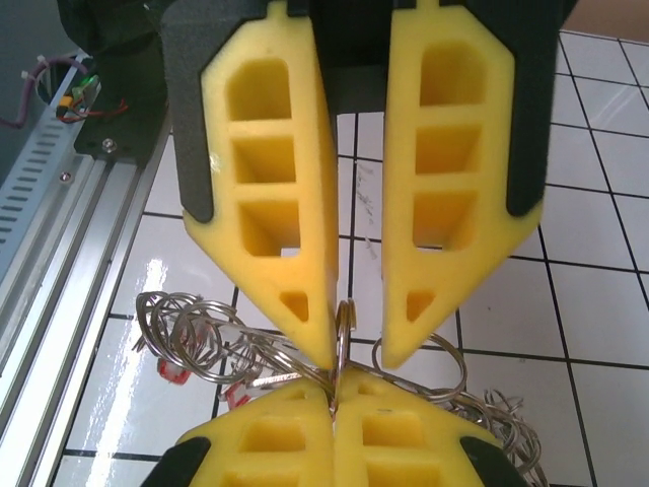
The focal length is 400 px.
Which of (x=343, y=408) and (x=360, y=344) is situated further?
(x=360, y=344)

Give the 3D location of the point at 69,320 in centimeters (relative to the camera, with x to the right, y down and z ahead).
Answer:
(-20.5, 5.8, 32.0)

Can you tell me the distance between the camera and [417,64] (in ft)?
0.218

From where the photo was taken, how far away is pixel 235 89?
0.235ft

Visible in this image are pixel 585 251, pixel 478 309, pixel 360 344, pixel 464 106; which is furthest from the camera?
pixel 585 251

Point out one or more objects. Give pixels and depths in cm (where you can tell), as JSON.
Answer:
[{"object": "slotted aluminium rail", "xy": [61, 233], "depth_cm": 35.2}, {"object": "keys", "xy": [172, 371]}, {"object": "thin silvery keyring", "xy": [344, 323]}]

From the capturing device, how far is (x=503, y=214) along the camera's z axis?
0.069 m

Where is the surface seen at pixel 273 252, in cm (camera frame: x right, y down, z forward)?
(-1.1, 0.1, 8.9)

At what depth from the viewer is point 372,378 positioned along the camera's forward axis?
3.31 inches

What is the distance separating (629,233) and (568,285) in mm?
113

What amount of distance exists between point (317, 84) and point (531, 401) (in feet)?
1.162

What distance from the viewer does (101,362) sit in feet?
1.010

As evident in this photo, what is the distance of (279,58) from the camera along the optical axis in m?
0.068

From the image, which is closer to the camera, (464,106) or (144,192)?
(464,106)

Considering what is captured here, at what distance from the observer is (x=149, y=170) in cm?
39.4

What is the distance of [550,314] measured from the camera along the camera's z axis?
1.233ft

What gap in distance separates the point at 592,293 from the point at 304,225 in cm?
42.1

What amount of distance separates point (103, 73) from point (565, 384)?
1.687 feet
